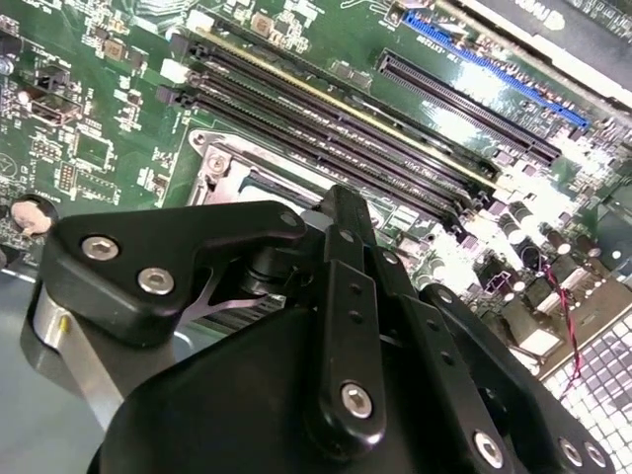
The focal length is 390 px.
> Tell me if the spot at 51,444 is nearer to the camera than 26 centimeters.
Yes.
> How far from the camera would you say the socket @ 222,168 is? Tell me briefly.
Roughly 18.4 centimeters from the viewpoint.
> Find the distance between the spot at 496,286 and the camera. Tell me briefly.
Approximately 20.9 centimeters.
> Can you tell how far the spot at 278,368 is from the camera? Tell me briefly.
7.3 centimeters, roughly.
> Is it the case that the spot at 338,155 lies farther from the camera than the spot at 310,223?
Yes.
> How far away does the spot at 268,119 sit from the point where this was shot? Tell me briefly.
Close to 17.6 centimeters.
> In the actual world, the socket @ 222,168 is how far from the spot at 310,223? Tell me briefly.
~7.5 centimeters
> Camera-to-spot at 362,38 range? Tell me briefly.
15.9 centimeters or so.
